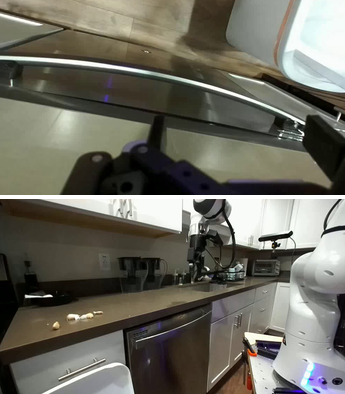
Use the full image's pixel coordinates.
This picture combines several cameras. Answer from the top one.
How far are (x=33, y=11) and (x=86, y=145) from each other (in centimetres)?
99.9

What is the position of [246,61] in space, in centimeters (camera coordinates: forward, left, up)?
(126.0, -36.9, 18.2)

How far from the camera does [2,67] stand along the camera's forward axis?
0.350 meters

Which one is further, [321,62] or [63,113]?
[321,62]

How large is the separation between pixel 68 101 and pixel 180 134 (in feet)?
0.450

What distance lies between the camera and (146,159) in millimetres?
110

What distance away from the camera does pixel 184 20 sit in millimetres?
1162

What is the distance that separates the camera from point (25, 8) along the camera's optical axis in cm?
107.9

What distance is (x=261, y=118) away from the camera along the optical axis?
48.4 centimetres

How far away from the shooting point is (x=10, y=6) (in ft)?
3.510

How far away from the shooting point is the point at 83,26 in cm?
111.5

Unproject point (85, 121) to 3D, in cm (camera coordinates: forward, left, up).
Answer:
(29.1, 9.6, -2.6)

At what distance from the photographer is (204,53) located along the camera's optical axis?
4.007ft

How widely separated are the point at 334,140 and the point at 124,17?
1.102 meters

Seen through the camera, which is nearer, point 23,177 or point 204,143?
point 23,177

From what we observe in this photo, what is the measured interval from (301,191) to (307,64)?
64.9 centimetres

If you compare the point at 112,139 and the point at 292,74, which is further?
the point at 292,74

